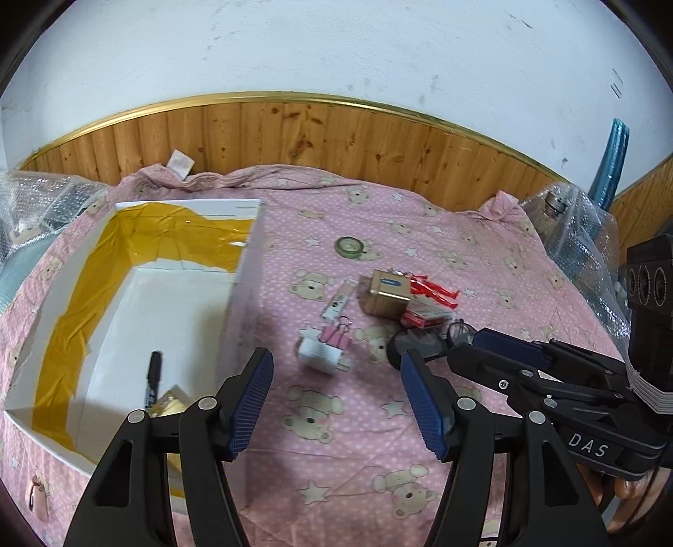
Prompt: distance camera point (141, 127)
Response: 0.394 m

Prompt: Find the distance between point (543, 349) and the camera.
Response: 0.128 m

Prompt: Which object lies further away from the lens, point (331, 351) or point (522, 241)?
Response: point (522, 241)

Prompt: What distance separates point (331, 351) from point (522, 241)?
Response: 0.607 m

